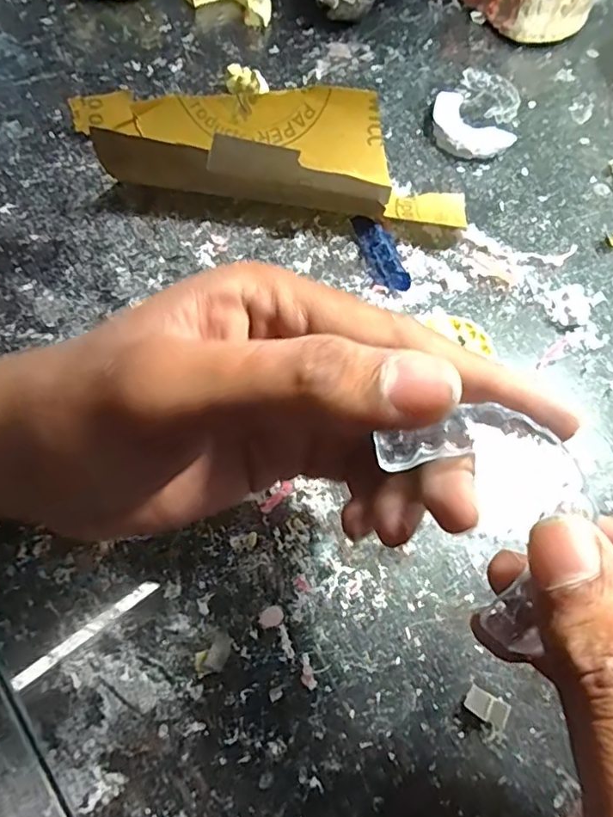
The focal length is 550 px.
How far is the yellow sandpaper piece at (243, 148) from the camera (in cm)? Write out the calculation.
Endpoints: (93, 148), (461, 194)
Physical size ≈ 19.1 cm
Size in pixels = √((461 - 93)² + (194 - 148)²) = 371 px
Depth = focal length · physical size / size in pixels = 550 · 19.1 / 371 = 28.3 cm
